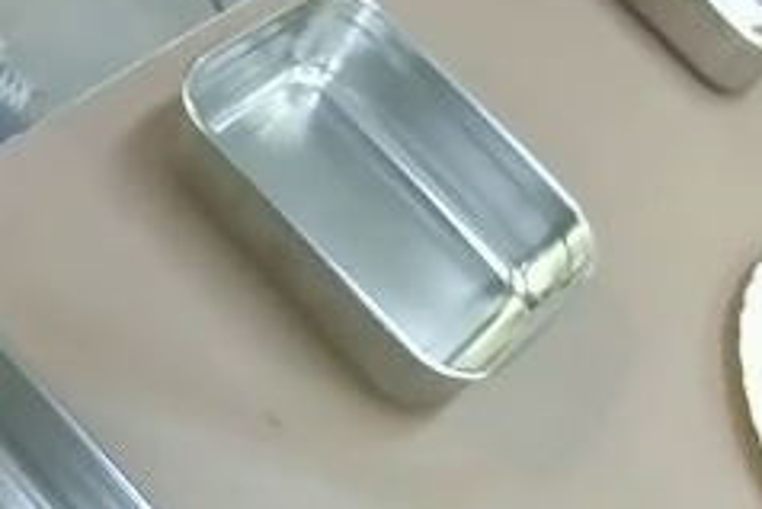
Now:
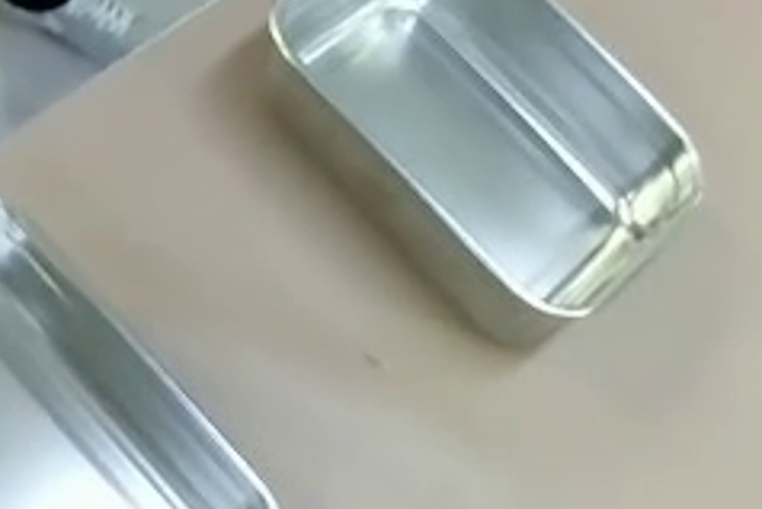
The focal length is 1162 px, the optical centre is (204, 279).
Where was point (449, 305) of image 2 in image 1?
[349, 369]
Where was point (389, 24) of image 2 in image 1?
[293, 98]
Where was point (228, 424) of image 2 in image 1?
[139, 477]
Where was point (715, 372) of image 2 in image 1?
[606, 436]
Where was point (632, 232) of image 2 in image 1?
[525, 301]
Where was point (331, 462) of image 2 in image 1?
out of view
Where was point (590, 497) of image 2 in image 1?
out of view
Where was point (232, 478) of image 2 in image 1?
out of view
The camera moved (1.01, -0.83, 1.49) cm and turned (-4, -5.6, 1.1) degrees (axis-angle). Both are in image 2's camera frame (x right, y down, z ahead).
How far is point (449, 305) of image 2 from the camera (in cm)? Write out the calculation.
In image 1: (349, 369)
Lens distortion: small
With the camera's turn undone = (349, 369) rotated by (4, 5.6, -1.1) degrees = (467, 285)
Parallax in y = 285 - 305 = -20 px
Pixels from centre = 285 - 279 = 6 px
Depth = (focal length · move down - pixels from centre · move ahead) / parallax = (1162 · (-0.83) - 6 · 1.49) / (-20) = (-964.46 - 8.94) / (-20) = -973.4 / (-20) = 48.7 cm
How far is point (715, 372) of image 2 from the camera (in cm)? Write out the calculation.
In image 1: (606, 436)
Lens distortion: too large to triangulate
Depth ≈ 50.5 cm
